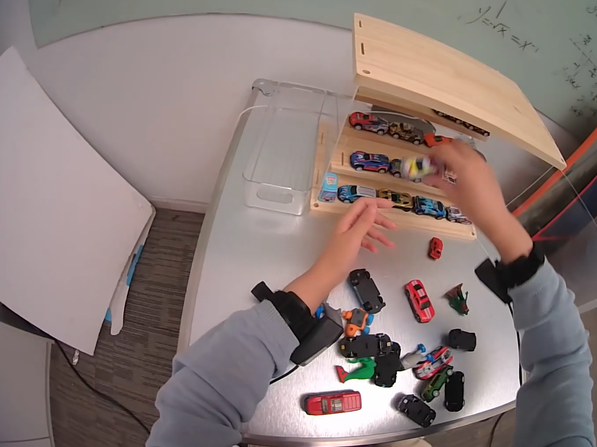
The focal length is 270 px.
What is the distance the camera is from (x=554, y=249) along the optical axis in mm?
469

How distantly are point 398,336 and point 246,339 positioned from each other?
21.8 cm

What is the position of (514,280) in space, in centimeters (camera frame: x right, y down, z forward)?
(26.4, 7.3, 25.3)

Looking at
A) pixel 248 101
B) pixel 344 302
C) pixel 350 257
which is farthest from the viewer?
pixel 248 101

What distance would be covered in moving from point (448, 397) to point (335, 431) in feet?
0.582

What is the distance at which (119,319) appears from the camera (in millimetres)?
921

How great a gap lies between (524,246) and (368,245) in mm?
210

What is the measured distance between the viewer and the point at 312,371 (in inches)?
12.47

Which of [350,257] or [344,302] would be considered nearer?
[350,257]

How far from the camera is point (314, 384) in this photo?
30.9 cm

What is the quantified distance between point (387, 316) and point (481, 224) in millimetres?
188

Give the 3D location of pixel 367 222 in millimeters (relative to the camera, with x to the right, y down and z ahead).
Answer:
(86, -2, 332)

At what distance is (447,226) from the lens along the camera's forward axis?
44.4 centimetres

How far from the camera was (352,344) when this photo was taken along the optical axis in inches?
12.65

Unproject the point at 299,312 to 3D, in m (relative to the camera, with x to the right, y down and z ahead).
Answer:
(0.000, 0.103, 0.301)

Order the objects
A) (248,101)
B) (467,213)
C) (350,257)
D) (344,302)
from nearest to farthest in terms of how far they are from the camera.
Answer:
(467,213) < (350,257) < (344,302) < (248,101)

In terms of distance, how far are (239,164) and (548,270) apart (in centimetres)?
48.9

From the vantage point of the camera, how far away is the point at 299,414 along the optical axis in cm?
28.7

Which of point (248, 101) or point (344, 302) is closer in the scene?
point (344, 302)

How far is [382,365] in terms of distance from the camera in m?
0.310

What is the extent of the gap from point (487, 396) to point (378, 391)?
0.211 metres

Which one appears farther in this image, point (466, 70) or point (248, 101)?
point (248, 101)

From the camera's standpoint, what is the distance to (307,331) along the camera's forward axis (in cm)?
30.1
